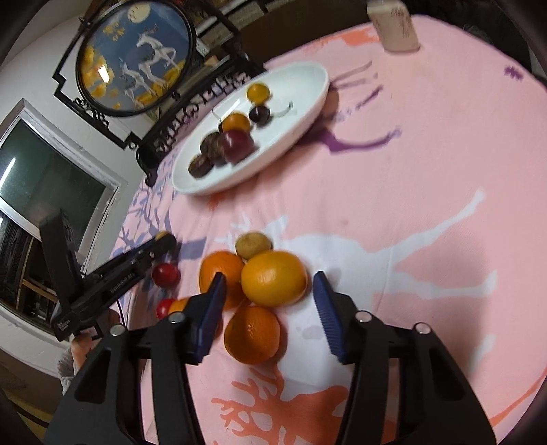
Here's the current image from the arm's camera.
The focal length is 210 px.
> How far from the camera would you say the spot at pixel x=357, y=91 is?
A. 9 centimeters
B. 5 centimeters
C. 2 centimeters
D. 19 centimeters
D. 19 centimeters
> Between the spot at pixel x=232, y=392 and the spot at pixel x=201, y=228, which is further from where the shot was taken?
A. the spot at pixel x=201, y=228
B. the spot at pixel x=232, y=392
A. the spot at pixel x=201, y=228
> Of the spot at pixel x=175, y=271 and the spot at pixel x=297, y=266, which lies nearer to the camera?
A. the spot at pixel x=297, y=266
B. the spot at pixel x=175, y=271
A. the spot at pixel x=297, y=266
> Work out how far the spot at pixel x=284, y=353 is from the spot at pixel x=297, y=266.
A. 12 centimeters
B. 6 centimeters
B. 6 centimeters
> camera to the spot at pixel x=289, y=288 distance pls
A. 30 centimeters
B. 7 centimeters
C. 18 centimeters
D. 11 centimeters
D. 11 centimeters
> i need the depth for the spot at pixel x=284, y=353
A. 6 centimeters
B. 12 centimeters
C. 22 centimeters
B. 12 centimeters
